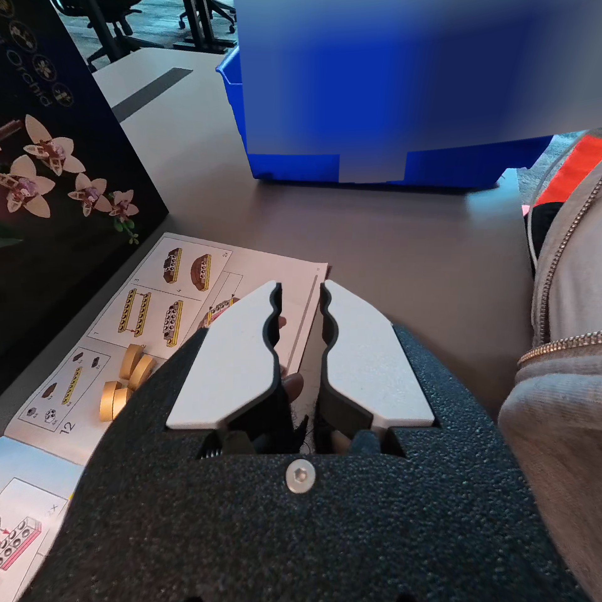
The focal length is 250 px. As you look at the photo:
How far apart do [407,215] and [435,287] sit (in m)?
0.095

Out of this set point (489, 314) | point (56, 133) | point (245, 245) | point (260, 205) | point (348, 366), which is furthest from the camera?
point (260, 205)

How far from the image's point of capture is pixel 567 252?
0.149 m

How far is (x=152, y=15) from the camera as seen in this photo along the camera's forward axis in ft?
9.341

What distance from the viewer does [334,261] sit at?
243 mm

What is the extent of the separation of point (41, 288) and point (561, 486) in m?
0.339

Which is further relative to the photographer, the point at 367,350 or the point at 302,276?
the point at 302,276

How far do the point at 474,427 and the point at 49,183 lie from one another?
0.863 feet

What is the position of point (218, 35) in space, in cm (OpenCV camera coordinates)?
(-86.3, -276.0, 263.0)

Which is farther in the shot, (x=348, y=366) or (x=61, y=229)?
(x=61, y=229)

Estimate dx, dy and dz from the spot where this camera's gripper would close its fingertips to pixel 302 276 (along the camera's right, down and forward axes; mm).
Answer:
(1, -14, 89)

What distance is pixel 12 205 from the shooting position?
157 mm

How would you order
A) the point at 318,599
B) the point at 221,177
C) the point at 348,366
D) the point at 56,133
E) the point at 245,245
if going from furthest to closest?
the point at 221,177 > the point at 245,245 > the point at 56,133 > the point at 348,366 > the point at 318,599

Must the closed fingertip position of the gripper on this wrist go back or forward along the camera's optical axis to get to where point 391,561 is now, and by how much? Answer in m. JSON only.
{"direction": "back", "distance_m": 0.105}

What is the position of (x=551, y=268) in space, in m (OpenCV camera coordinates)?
(0.163, -0.021, 0.164)

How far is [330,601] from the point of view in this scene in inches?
1.43

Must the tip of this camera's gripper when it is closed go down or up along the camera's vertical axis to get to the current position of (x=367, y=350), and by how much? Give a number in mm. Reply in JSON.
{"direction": "down", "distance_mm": 25}

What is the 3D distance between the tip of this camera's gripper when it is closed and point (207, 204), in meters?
0.207

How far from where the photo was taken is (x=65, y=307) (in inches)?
8.07

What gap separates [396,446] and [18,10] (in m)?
0.272

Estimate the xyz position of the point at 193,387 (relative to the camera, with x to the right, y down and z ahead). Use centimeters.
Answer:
(-3.1, 2.5, 7.2)

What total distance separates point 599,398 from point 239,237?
26.1 cm

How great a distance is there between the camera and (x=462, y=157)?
0.246 m

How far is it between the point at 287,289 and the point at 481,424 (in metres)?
0.178

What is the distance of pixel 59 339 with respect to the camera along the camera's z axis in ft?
0.668

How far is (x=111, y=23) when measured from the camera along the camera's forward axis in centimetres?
220.4
